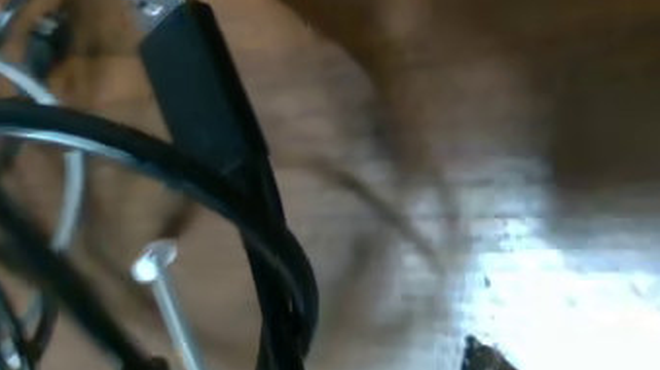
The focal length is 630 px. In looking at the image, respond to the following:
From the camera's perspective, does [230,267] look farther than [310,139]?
Yes

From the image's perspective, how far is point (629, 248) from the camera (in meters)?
0.11

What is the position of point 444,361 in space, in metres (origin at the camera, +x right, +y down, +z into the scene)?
(0.024, 0.038, 0.136)

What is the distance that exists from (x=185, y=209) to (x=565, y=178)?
0.09 metres

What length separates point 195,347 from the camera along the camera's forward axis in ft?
0.56

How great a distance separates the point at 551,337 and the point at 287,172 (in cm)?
6.3

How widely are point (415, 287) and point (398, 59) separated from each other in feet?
0.16

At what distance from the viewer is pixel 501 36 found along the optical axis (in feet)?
0.36

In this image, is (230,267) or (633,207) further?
(230,267)

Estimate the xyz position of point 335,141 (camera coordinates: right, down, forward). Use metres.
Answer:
(0.001, -0.009, 0.131)

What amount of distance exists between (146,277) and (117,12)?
6.7cm

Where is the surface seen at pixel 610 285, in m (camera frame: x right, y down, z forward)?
(0.050, 0.018, 0.115)

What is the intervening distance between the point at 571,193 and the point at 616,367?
1.37 inches

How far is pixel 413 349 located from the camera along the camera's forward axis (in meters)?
0.14

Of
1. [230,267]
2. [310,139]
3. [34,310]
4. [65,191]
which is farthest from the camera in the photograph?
[34,310]

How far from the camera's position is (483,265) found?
12.5 cm

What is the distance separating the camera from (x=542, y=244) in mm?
118

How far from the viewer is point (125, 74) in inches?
5.97

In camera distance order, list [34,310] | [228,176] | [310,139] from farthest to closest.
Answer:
[34,310] → [310,139] → [228,176]

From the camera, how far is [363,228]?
5.31 inches

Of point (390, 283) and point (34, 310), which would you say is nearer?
point (390, 283)

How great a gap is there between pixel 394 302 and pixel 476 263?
21 millimetres

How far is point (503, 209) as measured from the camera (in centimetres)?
12.0
